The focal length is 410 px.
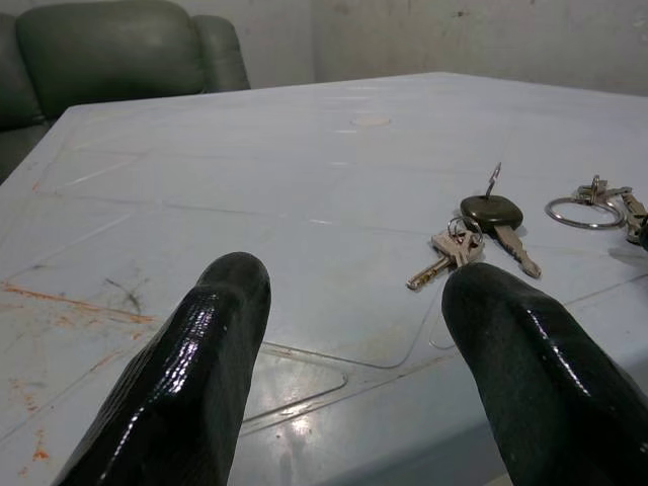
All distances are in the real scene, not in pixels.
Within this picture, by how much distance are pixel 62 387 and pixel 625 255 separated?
275 mm

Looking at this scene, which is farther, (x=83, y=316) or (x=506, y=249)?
(x=506, y=249)

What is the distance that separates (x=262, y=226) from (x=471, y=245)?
131 mm

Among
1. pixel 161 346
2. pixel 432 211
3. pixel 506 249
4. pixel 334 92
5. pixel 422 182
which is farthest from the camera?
pixel 334 92

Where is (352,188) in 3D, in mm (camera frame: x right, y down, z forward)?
(20, -41, 324)

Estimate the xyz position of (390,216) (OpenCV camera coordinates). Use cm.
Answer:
(4.2, -1.7, 27.7)

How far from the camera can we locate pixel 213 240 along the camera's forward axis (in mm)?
260

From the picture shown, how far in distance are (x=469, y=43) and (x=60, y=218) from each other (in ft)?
3.27

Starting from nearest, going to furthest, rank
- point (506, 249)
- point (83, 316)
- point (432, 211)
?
point (83, 316)
point (506, 249)
point (432, 211)

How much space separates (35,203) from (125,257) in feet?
0.50

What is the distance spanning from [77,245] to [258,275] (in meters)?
0.22

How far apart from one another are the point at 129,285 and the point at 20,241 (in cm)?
11.2

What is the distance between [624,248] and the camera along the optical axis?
22.8 cm

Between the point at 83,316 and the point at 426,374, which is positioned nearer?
the point at 426,374

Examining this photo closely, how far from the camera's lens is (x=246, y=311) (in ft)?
0.27

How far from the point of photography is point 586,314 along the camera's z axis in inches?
7.24

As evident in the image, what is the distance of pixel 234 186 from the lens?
34.4 cm

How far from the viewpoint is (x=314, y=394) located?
152 millimetres

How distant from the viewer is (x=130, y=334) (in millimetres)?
186

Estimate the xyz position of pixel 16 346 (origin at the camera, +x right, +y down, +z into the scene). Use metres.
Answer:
(-0.137, 0.047, 0.182)

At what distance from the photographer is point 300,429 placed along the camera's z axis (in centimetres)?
14.0

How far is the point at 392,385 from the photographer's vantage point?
0.506ft
